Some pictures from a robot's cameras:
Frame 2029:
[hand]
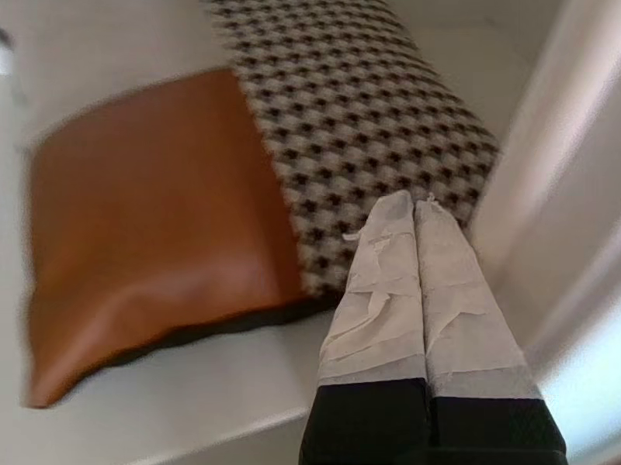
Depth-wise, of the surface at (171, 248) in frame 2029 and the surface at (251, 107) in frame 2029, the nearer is the surface at (171, 248) in frame 2029.
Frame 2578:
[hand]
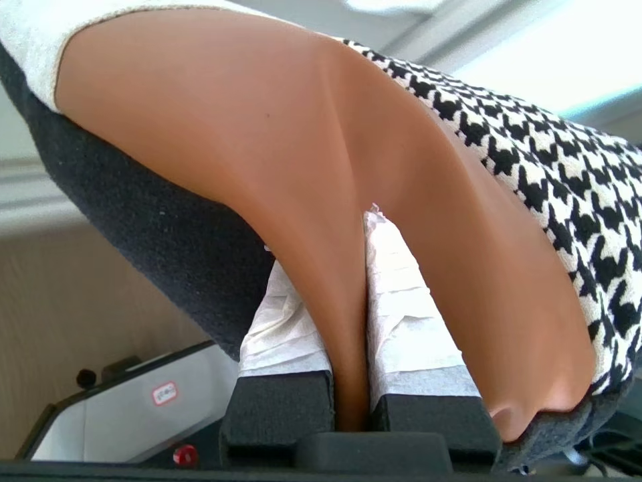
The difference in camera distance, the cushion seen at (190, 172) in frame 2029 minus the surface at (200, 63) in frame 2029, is -7.7 cm.
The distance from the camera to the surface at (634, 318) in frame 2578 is 16.9 cm.
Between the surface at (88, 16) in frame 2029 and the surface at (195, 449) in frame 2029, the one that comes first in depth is the surface at (195, 449) in frame 2029.
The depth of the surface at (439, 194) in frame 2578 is 13.4 cm.
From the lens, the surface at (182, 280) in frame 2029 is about 36.5 cm away.
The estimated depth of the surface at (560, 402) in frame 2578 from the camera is 14.9 cm.
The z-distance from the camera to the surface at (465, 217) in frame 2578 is 13.3 cm.
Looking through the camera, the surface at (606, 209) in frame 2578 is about 18.2 cm away.
